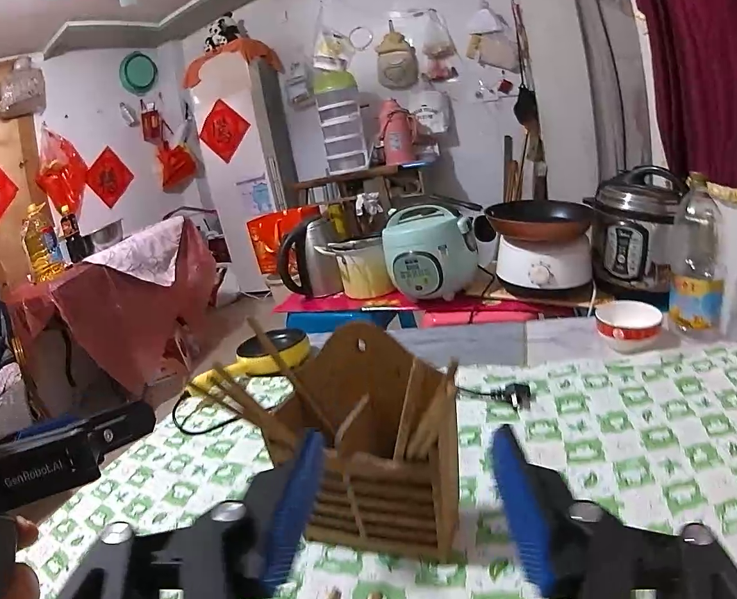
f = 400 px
I'm checking: the point at (x=483, y=528) further than 0.17 meters from the camera?
A) No
B) Yes
Answer: B
Is the camera more than 1 meter away from the point at (x=475, y=123)?
A) Yes
B) No
Answer: A
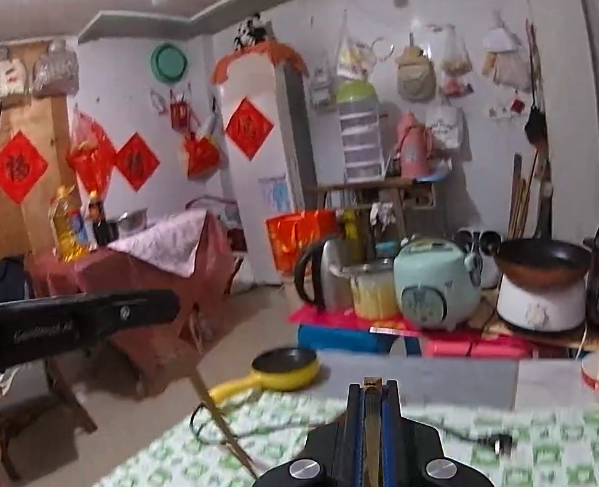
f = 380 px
I'm checking: the point at (x=175, y=396) further than 4.1 meters from the camera?
A) Yes
B) No
Answer: B
Is the camera more than 0.67 meters away from the point at (x=589, y=194)?
A) Yes
B) No
Answer: A
